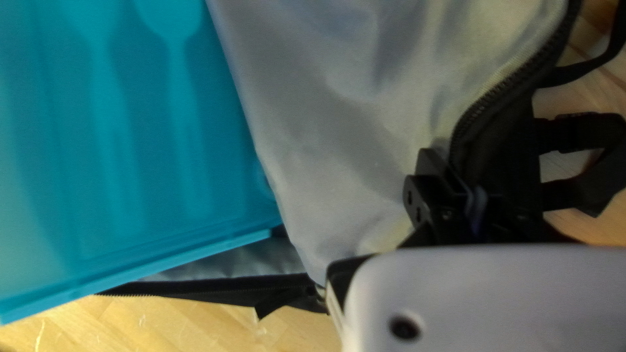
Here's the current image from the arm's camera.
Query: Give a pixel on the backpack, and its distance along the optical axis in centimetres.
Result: (x=365, y=129), 18.9 centimeters
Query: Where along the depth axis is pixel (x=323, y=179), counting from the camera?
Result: In camera coordinates, pixel (x=323, y=179) has a depth of 19.3 centimeters.
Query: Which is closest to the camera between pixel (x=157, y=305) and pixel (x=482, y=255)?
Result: For pixel (x=157, y=305) versus pixel (x=482, y=255), closer to the camera is pixel (x=482, y=255).
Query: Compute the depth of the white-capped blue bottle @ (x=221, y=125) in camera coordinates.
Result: No white-capped blue bottle in view, so I can't say.
